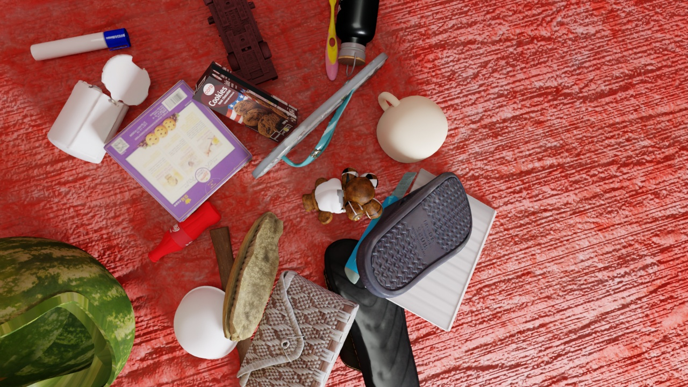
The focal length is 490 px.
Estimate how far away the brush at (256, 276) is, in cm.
72.1
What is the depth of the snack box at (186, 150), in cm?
70.8
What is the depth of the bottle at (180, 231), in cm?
73.7
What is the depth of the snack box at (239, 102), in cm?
70.5
